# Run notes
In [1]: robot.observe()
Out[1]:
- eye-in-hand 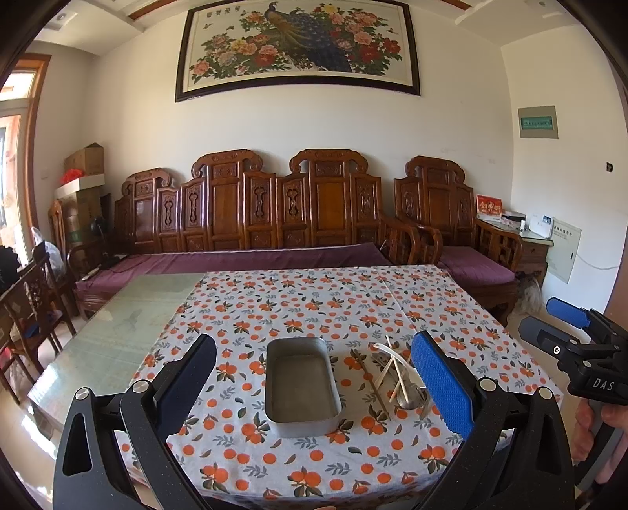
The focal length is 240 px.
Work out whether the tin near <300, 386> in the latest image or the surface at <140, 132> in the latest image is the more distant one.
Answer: The surface at <140, 132> in the latest image.
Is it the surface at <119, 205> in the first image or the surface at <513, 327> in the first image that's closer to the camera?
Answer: The surface at <513, 327> in the first image.
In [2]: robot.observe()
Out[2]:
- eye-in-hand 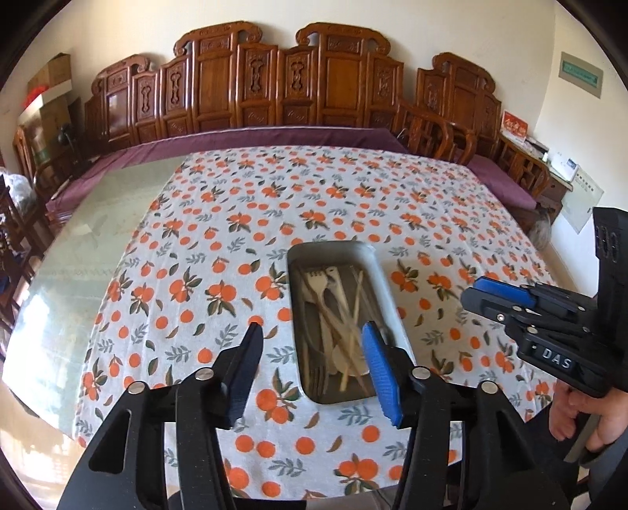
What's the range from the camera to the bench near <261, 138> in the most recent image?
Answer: 3.3 ft.
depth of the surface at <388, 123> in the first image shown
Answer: 4.7 ft.
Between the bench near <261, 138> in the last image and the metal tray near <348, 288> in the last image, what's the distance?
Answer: 3.1 ft.
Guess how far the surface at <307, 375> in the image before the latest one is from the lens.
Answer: 1.5 ft.
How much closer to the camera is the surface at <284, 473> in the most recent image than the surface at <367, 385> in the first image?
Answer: 0.8 ft.
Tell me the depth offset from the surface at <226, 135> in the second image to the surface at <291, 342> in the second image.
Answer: -2.4 ft.
